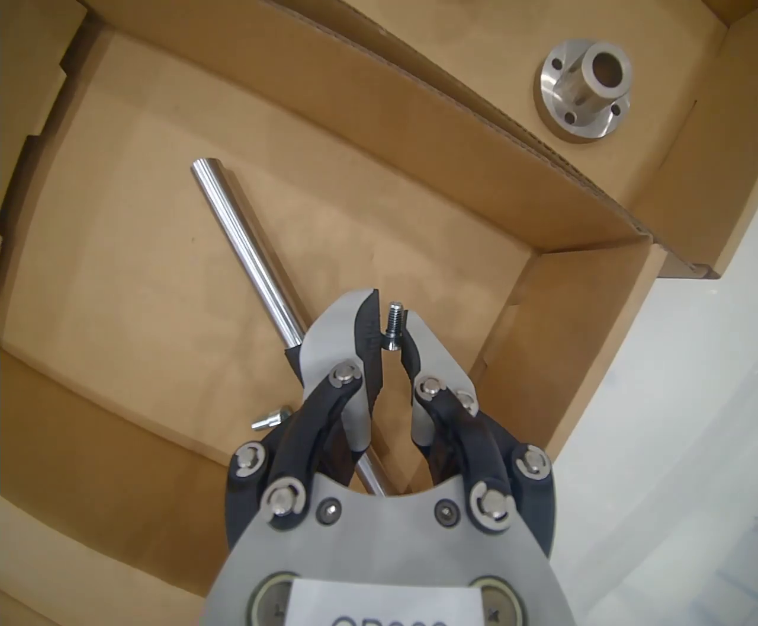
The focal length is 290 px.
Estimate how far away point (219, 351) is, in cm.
16.0
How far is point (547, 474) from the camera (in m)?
0.070
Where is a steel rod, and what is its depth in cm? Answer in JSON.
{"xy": [249, 249], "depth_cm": 14.5}
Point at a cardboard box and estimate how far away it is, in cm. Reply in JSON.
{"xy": [119, 195], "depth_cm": 14.4}
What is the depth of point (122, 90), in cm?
14.0
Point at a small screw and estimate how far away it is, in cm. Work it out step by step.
Position in the image: (394, 328)
Opposite edges: (390, 351), (394, 302)
Span in the image = √((394 − 390)² + (351 − 302)²) = 49 px
True span ≈ 2.2 cm
Distance from the camera = focal length × true span / span in the image = 290 × 2.2 / 49 = 13.0 cm
